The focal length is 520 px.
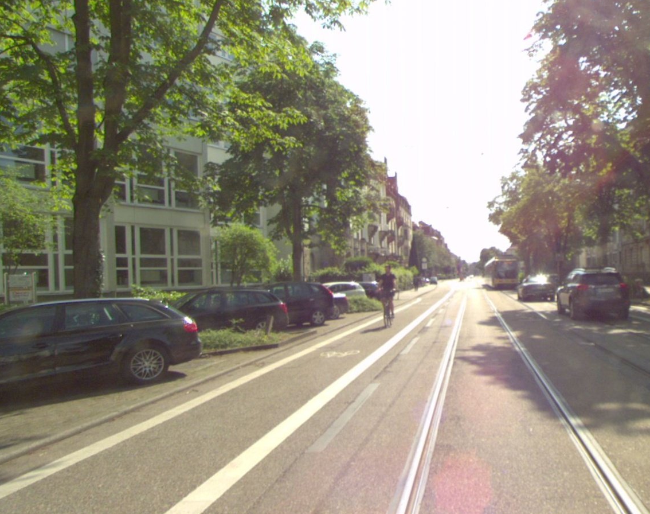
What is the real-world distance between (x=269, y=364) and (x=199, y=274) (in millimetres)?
17731

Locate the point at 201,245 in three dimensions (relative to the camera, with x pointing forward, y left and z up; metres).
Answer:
(28.12, 5.53, 0.54)

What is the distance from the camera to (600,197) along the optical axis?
31.7 m

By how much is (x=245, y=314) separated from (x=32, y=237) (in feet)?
23.2

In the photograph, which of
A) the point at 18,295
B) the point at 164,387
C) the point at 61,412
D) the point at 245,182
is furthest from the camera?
the point at 245,182

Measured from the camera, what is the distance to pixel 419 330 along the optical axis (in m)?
15.9

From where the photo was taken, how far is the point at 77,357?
28.7ft

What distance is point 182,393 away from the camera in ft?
29.5

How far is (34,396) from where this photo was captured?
27.8 feet

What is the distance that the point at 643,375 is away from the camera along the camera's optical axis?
23.5 ft

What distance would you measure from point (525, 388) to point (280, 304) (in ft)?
31.0

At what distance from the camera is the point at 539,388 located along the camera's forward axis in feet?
22.7

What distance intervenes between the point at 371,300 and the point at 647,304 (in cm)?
1310

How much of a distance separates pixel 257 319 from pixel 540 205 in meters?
38.8

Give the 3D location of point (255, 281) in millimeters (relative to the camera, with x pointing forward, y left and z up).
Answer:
(30541, 3357, -1411)

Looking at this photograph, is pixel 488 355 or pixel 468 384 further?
pixel 488 355

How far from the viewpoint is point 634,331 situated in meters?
12.4

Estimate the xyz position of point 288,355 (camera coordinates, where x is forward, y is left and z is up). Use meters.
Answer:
(12.67, 0.68, -2.30)

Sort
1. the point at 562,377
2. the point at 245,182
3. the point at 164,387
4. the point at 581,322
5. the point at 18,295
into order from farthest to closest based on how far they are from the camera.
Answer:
the point at 245,182 → the point at 18,295 → the point at 581,322 → the point at 164,387 → the point at 562,377

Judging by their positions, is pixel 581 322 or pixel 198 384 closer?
pixel 198 384

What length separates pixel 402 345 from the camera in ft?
42.1

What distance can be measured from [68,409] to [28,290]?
9889 millimetres

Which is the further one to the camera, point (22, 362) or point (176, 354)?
point (176, 354)
